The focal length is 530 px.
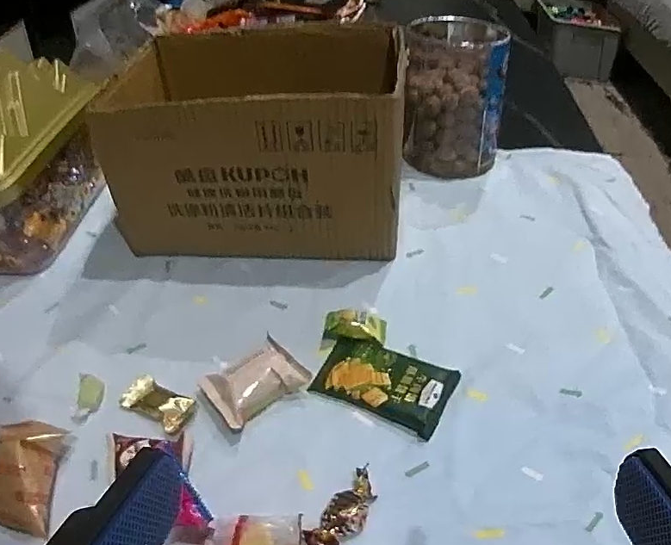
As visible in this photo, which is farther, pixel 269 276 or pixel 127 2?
pixel 127 2

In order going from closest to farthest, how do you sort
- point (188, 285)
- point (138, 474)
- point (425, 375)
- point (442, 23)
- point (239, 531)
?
1. point (138, 474)
2. point (239, 531)
3. point (425, 375)
4. point (188, 285)
5. point (442, 23)

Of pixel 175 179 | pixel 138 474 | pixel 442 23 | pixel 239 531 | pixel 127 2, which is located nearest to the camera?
pixel 138 474

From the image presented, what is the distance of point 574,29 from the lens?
1.473 meters

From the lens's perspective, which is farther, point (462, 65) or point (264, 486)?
point (462, 65)

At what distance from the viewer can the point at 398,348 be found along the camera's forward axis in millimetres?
365

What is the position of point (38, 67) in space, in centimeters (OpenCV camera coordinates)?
(-30.8, -20.8, 45.3)

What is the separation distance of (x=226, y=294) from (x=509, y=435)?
23.7cm

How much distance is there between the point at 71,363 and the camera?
0.374 m

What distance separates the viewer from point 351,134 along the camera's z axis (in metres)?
0.343

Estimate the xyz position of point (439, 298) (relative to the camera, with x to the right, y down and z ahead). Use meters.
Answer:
(0.079, 0.020, 0.397)

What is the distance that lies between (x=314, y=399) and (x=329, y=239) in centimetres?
13.2

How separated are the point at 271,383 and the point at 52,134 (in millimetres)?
326

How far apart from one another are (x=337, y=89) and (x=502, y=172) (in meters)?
0.184

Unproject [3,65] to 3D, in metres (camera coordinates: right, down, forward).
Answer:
(-0.321, -0.197, 0.408)

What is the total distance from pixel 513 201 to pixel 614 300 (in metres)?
0.143

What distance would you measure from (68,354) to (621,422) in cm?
40.9

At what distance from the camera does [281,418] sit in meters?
0.332

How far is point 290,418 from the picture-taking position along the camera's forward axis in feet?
1.086

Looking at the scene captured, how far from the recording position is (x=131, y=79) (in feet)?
1.366

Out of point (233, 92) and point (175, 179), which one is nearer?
point (175, 179)

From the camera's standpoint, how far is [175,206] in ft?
1.338

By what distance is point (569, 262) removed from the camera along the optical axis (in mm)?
414
